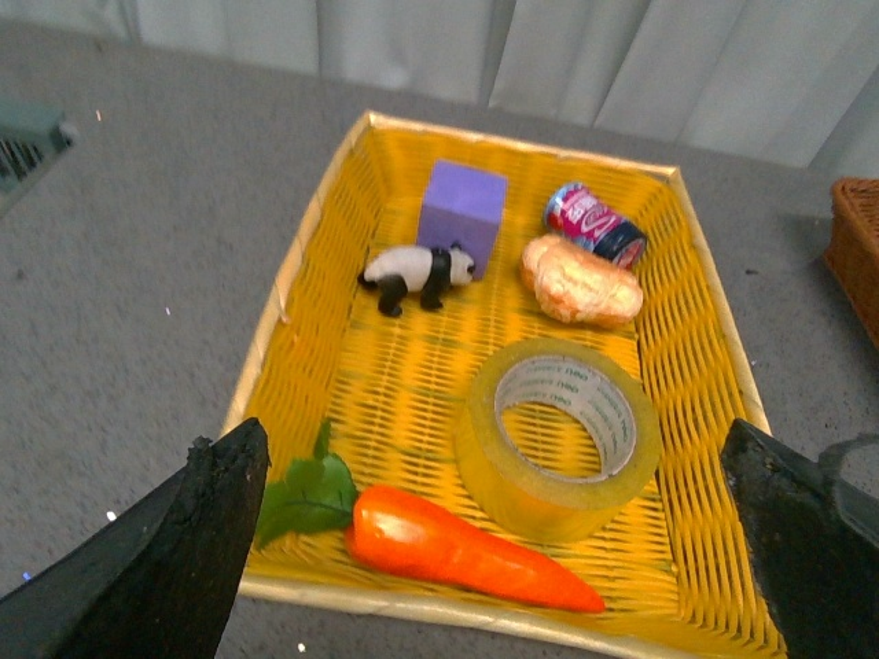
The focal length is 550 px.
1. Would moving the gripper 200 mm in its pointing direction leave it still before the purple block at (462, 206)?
yes
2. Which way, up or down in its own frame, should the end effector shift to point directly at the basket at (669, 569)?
down
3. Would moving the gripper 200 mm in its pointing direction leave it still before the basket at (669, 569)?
no
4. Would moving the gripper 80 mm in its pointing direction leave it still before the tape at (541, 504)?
yes
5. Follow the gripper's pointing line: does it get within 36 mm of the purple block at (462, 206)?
no
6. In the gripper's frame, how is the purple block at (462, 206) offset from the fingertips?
right by 7 mm, then down by 47 mm, then forward by 306 mm
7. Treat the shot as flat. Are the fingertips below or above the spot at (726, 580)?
above
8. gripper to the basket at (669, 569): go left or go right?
right
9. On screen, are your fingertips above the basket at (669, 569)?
yes
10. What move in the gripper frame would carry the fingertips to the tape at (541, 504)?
right by 42 mm, then down by 144 mm, then forward by 119 mm
